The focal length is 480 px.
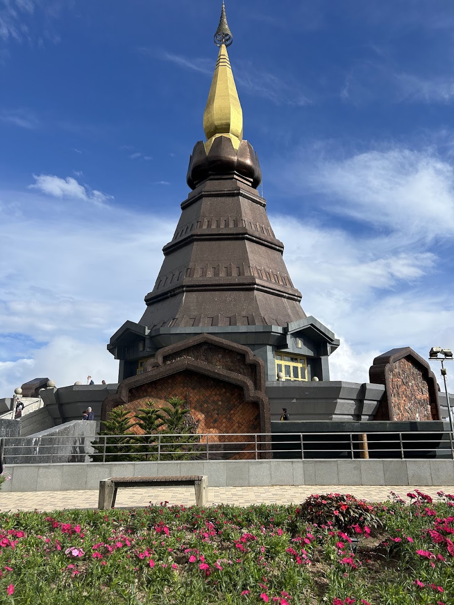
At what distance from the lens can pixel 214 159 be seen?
30375 millimetres

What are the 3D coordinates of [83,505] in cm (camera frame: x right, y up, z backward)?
(-304, -430, -1010)

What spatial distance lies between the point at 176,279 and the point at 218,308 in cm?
380

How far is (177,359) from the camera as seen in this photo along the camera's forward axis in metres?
18.2

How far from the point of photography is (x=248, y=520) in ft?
24.6

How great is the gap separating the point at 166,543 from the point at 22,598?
1958mm

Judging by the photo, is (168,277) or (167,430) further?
(168,277)

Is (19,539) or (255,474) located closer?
(19,539)

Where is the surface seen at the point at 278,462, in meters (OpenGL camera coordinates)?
(1.41, -4.41, -13.17)

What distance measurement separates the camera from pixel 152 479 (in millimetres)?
8789

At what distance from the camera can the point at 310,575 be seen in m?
5.57

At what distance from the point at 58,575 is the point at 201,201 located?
26.2m

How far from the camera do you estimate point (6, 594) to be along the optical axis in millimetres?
4625

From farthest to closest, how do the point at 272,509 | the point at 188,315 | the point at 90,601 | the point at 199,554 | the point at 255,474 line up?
the point at 188,315 → the point at 255,474 → the point at 272,509 → the point at 199,554 → the point at 90,601

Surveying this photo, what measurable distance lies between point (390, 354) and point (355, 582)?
18.9m

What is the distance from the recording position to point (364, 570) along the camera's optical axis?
18.9 feet

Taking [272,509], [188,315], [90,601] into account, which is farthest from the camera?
[188,315]

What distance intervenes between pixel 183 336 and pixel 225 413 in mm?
6841

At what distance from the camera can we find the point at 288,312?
2597cm

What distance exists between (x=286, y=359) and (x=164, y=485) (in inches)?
625

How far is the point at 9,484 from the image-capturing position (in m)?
12.3

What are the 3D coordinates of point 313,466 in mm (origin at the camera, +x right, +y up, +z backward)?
(2371, -4530, -13148)

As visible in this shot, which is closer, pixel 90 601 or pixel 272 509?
pixel 90 601
